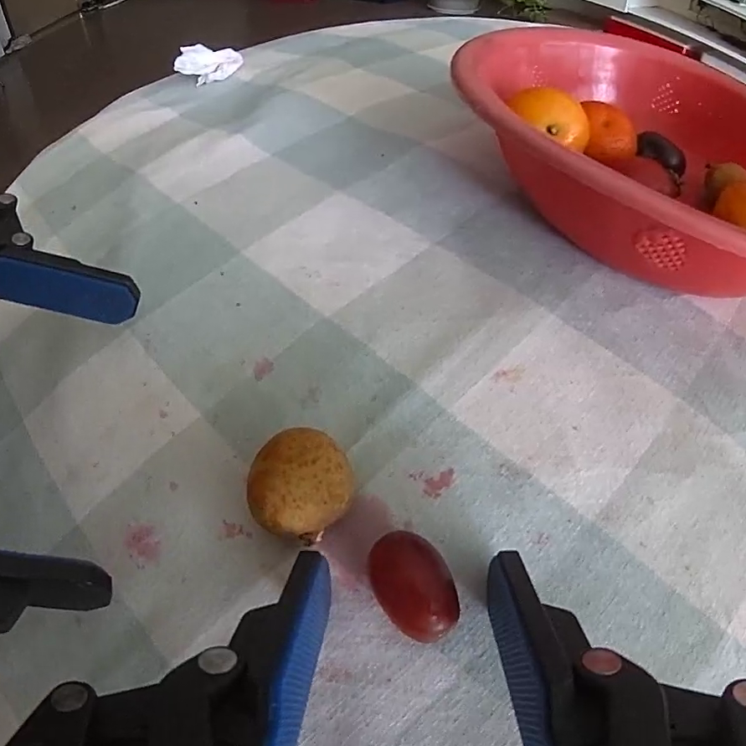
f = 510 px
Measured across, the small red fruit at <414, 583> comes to 2 cm.
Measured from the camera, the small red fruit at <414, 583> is 11 cm away.
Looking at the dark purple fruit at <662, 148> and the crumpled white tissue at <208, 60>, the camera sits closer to the dark purple fruit.
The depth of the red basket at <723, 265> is 14 cm.
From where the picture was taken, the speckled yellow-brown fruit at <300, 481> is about 12 cm away.
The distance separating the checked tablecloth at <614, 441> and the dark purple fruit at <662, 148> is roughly 16 cm.
